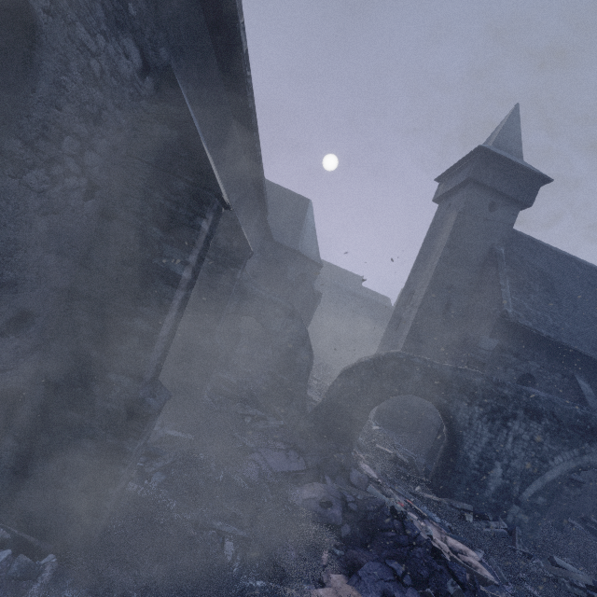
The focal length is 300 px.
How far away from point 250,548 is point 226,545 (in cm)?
43

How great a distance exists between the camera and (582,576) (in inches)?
300

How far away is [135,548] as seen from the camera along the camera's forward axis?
391 cm

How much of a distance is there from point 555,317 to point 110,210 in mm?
17923

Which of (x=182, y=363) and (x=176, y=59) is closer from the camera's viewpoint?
(x=176, y=59)

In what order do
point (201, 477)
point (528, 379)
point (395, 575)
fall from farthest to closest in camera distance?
point (528, 379), point (201, 477), point (395, 575)

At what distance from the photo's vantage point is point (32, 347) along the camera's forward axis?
3.50 m

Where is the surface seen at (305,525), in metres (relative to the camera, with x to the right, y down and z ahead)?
(0.13, 4.23, 5.56)

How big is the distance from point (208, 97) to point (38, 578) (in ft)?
22.3

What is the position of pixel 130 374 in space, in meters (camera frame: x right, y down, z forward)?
(-2.11, 0.95, 3.74)

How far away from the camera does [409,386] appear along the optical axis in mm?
9375

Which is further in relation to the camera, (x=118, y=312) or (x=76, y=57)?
(x=118, y=312)

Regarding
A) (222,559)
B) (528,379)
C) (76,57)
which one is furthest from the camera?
(528,379)

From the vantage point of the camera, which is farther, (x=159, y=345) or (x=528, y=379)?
(x=528, y=379)

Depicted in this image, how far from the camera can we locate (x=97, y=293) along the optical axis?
371cm

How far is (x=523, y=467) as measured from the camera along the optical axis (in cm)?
924

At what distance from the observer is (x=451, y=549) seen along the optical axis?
723 cm

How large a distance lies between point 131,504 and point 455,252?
16.6 metres

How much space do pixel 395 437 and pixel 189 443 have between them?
10790 millimetres

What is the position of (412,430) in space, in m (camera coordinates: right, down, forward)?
(5.92, 6.84, 15.47)

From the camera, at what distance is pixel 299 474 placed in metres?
7.35

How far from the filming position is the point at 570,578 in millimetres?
7359

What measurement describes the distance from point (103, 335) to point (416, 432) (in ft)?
52.2
